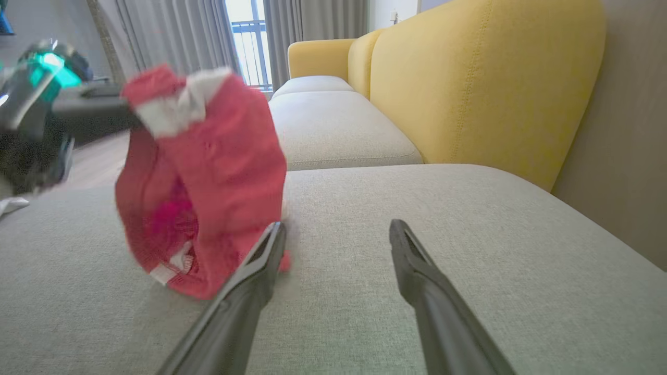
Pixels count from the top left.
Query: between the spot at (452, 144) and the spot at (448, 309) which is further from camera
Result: The spot at (452, 144) sits farther back.
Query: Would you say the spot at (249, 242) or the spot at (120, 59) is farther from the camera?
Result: The spot at (120, 59), I'd say.
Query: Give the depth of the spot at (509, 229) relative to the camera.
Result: Roughly 0.286 meters from the viewpoint.
